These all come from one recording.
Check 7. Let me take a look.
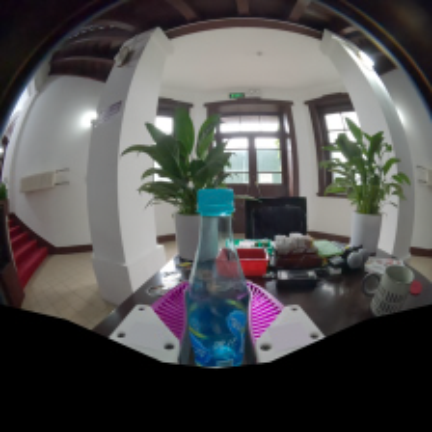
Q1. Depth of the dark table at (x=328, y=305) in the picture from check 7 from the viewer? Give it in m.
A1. 0.25 m

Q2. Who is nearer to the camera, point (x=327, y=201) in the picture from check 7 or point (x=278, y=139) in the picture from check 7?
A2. point (x=327, y=201) in the picture from check 7

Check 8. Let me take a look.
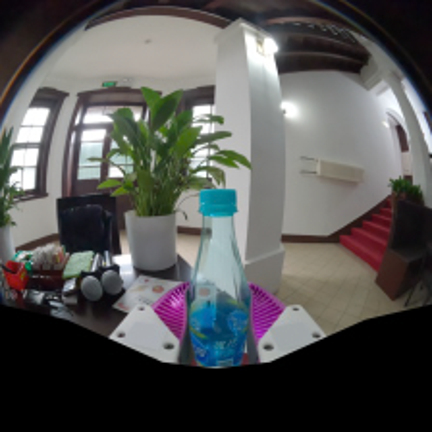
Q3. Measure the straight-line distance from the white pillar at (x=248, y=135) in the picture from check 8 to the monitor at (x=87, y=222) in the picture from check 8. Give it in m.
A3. 1.05 m

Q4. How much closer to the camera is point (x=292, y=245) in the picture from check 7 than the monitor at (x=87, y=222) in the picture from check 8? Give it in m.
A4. 0.19 m

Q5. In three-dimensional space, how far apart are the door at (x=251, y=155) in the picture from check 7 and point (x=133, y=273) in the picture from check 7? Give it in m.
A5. 3.32 m

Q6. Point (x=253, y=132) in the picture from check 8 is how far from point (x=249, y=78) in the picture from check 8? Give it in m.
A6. 0.46 m

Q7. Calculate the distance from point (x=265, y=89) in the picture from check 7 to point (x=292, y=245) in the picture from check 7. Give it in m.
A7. 3.82 m

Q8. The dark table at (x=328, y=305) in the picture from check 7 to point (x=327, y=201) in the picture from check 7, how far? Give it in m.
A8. 3.30 m

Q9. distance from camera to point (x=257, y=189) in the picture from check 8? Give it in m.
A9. 1.04 m

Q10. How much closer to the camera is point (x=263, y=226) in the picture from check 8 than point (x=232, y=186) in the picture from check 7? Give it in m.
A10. 2.65 m

